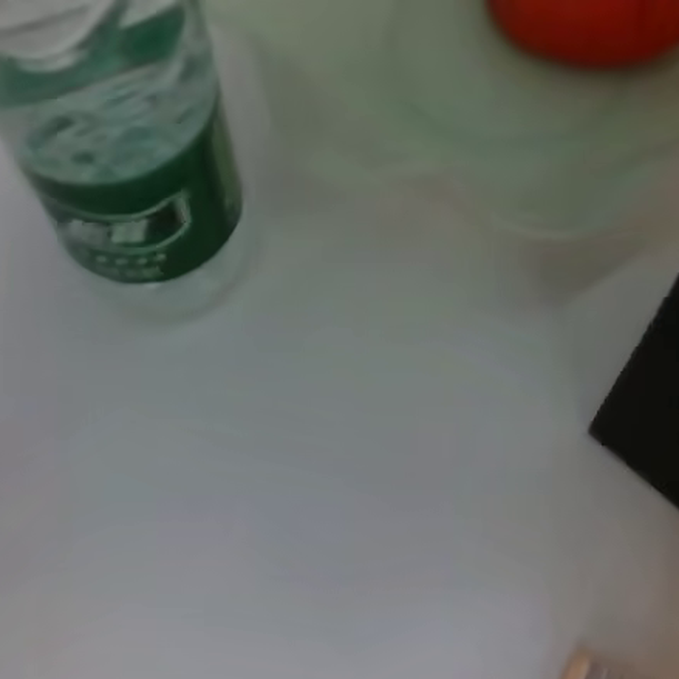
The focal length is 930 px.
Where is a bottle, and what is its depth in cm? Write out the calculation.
Position in the image: (122, 155)
Edge pixels: (18, 167), (227, 122)
Span in the image = sqrt((227 - 18)^2 + (167 - 122)^2) = 214 px
Actual span ≈ 5.6 cm
Distance = focal length * actual span / span in the image = 930 * 5.6 / 214 = 24.3 cm
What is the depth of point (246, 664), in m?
0.269
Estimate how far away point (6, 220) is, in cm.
32.8
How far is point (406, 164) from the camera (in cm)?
33.5
